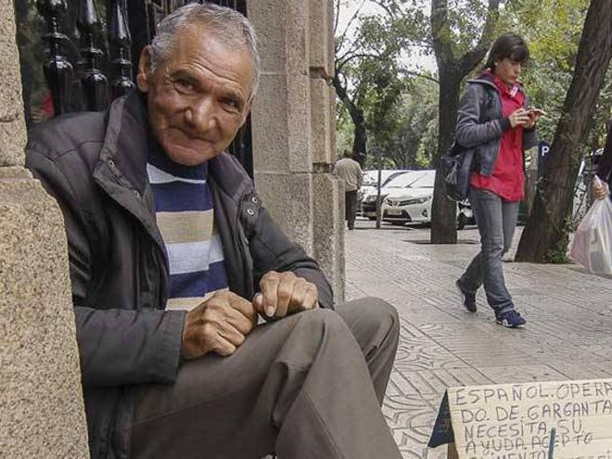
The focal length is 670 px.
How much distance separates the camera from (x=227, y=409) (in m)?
1.62

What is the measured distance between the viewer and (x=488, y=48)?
11.5 m

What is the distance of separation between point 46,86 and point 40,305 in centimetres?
113

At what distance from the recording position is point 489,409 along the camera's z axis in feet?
6.41

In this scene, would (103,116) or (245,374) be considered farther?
(103,116)

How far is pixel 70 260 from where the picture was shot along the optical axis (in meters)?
1.68

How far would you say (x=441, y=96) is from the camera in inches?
477

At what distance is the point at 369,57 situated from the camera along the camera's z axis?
50.0 ft

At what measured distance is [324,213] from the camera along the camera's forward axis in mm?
4344

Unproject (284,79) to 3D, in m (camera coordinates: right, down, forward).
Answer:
(-0.13, -0.88, 3.91)

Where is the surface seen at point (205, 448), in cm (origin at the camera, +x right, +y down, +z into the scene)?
(-25, 55, 166)

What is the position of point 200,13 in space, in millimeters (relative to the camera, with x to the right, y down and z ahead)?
(-312, -641, 1976)

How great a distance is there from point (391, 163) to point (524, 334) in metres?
42.3

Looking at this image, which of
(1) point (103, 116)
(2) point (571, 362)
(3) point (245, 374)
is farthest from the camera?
(2) point (571, 362)

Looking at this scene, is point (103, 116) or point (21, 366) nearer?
point (21, 366)

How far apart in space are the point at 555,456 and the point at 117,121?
1.62 m

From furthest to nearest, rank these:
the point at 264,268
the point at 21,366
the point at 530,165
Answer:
the point at 530,165 → the point at 264,268 → the point at 21,366

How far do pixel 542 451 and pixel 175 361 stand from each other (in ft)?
3.76

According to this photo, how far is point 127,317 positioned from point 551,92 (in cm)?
2401

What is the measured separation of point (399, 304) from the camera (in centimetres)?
575

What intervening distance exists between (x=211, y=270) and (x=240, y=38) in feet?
2.38

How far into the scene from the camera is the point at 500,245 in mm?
4611

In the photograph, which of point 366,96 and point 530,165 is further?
point 530,165
